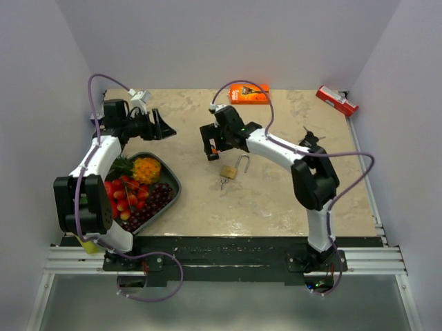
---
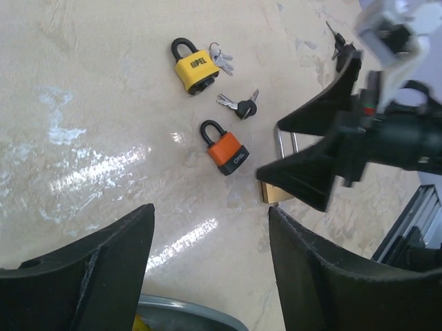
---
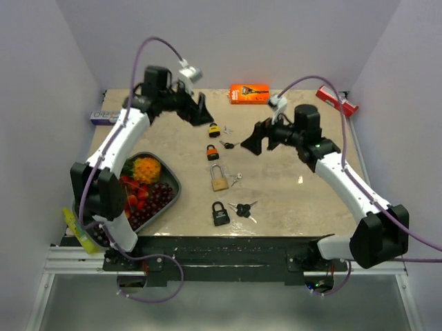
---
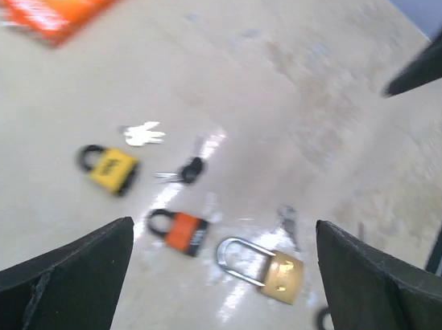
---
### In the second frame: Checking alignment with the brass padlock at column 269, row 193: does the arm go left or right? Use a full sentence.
The lateral correction needed for the brass padlock at column 269, row 193 is to the right.

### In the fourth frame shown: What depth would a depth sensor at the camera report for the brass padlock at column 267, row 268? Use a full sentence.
As far as I can tell, the brass padlock at column 267, row 268 is 40.2 cm from the camera.

